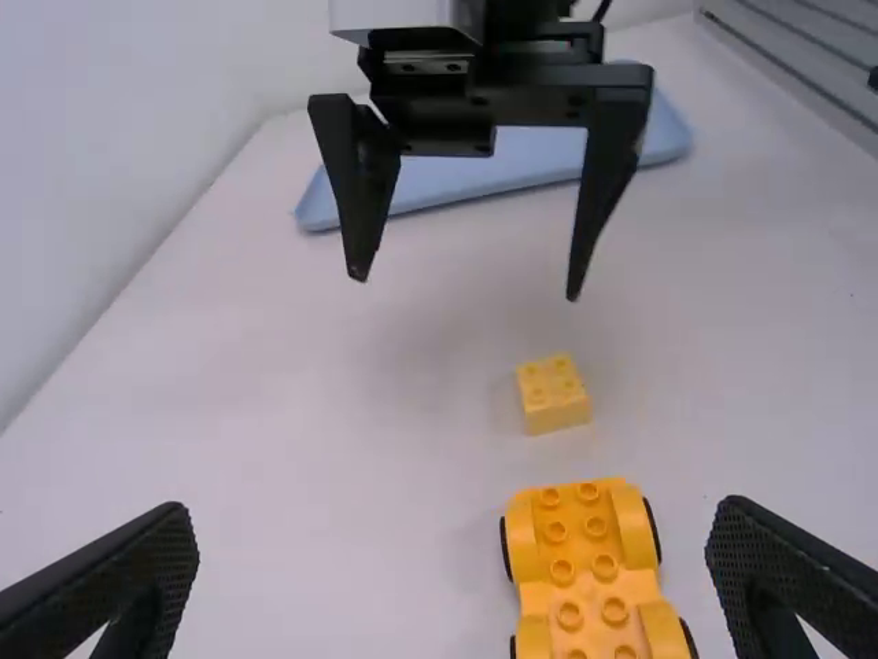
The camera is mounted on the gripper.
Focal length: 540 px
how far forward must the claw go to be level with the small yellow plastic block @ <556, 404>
approx. 16.0 centimeters

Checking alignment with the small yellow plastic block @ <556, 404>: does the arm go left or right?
right

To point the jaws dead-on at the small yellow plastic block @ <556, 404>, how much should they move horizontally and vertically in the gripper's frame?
right: 5.3 centimeters, then down: 7.9 centimeters

